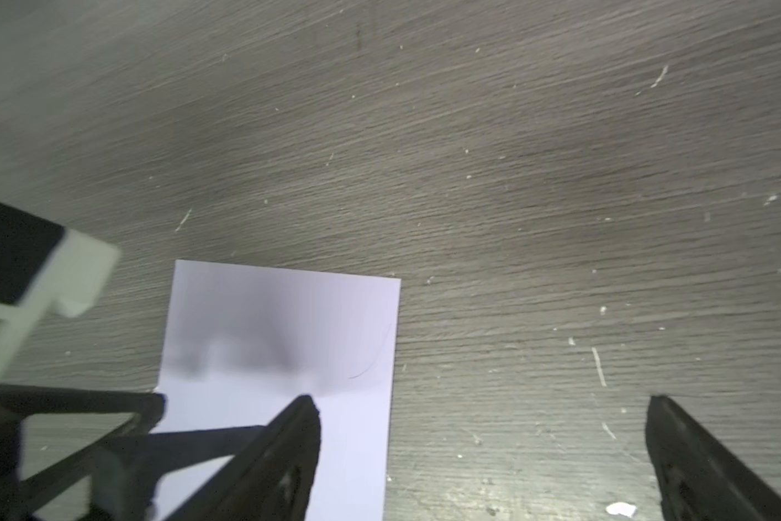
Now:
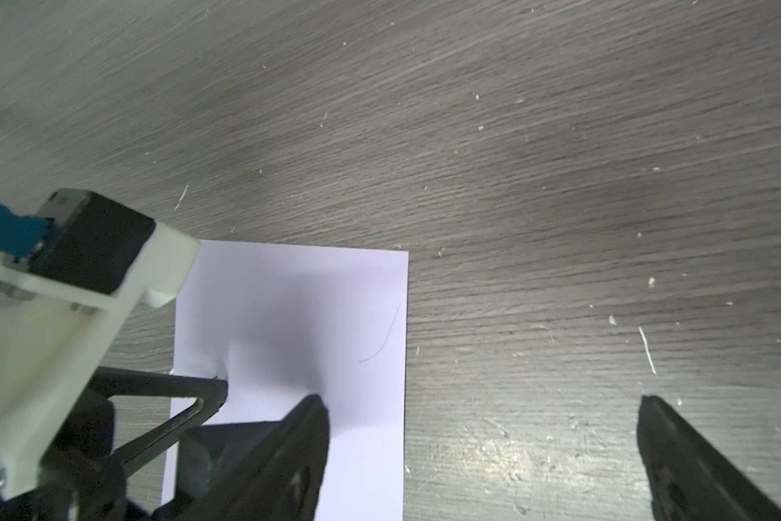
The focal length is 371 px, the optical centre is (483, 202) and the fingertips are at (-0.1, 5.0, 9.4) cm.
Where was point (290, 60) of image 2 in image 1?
[301, 106]
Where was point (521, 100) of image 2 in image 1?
[503, 157]
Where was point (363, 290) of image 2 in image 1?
[356, 312]
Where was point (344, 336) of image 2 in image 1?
[335, 354]
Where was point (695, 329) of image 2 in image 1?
[636, 349]
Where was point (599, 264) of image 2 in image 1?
[562, 294]
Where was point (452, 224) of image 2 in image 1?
[440, 256]
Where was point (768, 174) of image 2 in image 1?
[689, 228]
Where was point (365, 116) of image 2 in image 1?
[368, 159]
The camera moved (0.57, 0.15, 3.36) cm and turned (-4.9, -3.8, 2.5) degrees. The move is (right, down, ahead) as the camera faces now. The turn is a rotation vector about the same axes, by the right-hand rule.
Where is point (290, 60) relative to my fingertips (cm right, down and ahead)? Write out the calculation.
In image 1: (301, 106)
Lens distortion: small
With the camera's turn undone = (301, 106) rotated by (4.9, 3.8, -2.5) degrees = (322, 82)
Disparity in x = 322 - 290 = 32 px
Pixels from centre = 322 - 483 = -161 px
Depth = (focal length · move right - pixels from centre · move ahead) / disparity = (371 · 0.57 - (-161) · 3.36) / 32 = (211.47 - (-540.96)) / 32 = 752.43 / 32 = 23.5 cm
Right of the camera ≈ -12.2 cm
Down from the camera ≈ -8.4 cm
Offset = (right, down, depth) - fingertips = (-12.2, -8.4, 23.5) - (-0.1, 5.0, 9.4) = (-12.1, -13.4, 14.1) cm
If I closed now, would that point be between the fingertips? no
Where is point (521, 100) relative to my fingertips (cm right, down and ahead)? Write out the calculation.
In image 1: (503, 157)
Lens distortion: small, but non-square pixels can throw off triangulation
Estimated depth ≈ 16.9 cm
Right of the camera ≈ 1.7 cm
Down from the camera ≈ -4.3 cm
Offset = (right, down, depth) - fingertips = (1.7, -4.3, 16.9) - (-0.1, 5.0, 9.4) = (1.8, -9.3, 7.5) cm
If I closed now, would that point be between the fingertips? no
